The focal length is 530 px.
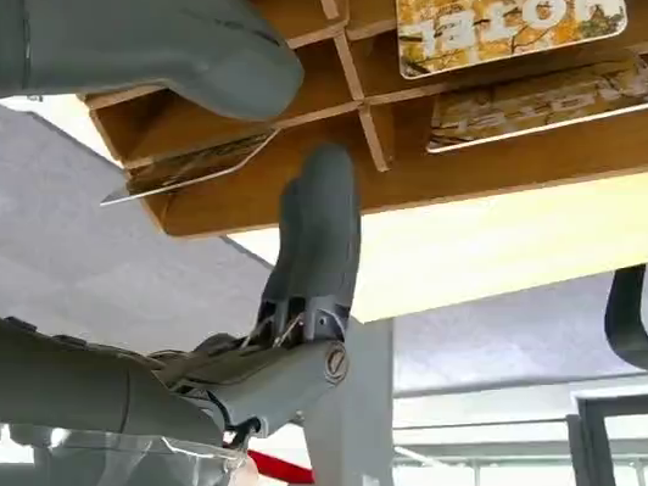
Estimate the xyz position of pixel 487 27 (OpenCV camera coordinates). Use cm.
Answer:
(4.2, -5.6, 13.7)

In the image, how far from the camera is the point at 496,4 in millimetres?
137

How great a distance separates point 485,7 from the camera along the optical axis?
0.138 metres

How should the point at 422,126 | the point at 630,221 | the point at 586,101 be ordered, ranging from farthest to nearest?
the point at 630,221 > the point at 422,126 > the point at 586,101

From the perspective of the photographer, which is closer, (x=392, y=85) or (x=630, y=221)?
(x=392, y=85)

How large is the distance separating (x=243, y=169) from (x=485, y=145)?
93 millimetres

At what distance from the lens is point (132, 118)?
0.669 feet

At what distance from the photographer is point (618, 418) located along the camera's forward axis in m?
2.725

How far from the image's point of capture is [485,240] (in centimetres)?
44.2

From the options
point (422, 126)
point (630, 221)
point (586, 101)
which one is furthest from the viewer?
point (630, 221)

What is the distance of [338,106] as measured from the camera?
17.0 cm

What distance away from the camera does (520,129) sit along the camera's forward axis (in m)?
0.128

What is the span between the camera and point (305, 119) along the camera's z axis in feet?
0.576

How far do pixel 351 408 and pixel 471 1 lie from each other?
1118mm

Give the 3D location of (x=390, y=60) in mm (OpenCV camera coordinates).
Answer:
(21, -59, 169)

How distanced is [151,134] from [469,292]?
0.412m

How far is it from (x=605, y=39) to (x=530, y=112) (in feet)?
0.116

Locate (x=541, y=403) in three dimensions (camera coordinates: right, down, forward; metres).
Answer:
(1.152, 0.855, 2.854)

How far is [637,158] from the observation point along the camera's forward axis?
6.03 inches

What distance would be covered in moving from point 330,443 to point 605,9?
1.105 metres

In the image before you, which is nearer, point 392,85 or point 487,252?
point 392,85

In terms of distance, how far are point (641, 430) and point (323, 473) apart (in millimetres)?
2271
